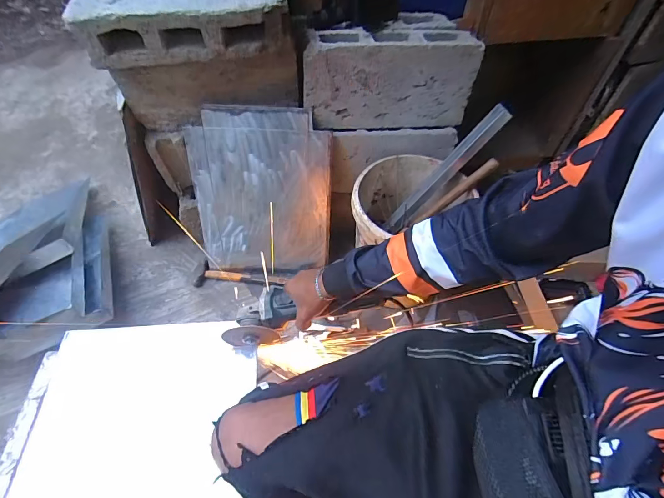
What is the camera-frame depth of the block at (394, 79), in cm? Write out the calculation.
Opposite edges: (303, 77), (476, 77)
Physical span across the view ≈ 40.9 cm
Apparent span = 476 - 303 = 173 px
Focal length ≈ 350 px
Depth = focal length × physical span / apparent span = 350 × 40.9 / 173 = 82.7 cm
